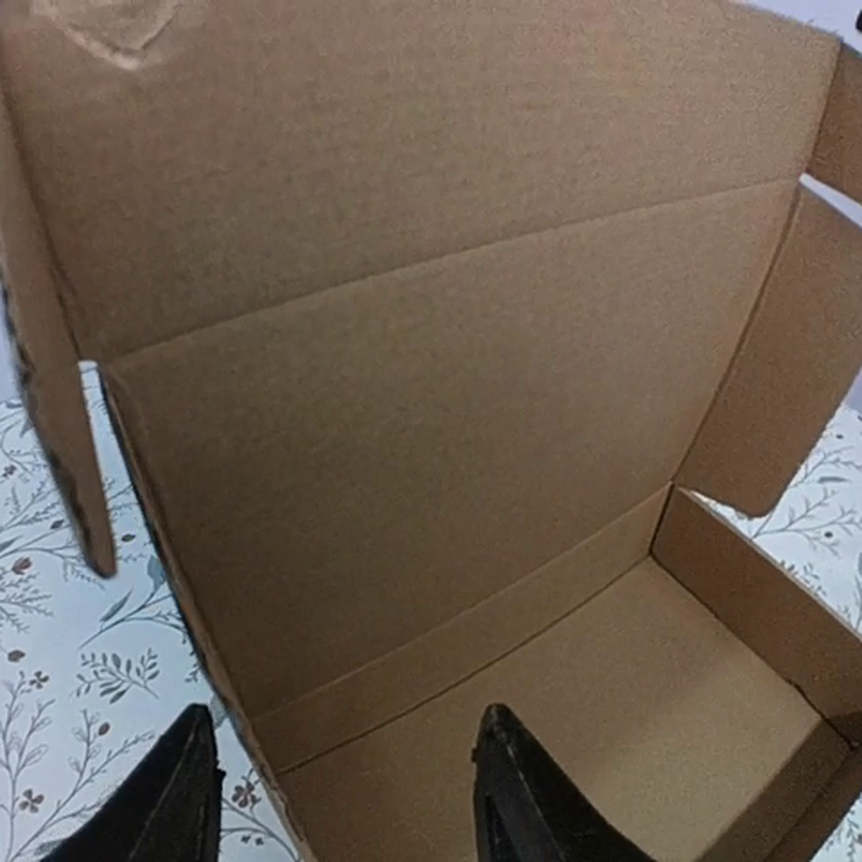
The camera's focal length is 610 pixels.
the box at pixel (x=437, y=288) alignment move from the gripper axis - right 1.7 cm; up 6.1 cm
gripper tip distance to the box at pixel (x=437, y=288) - 8.4 cm
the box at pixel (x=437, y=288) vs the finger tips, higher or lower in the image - higher
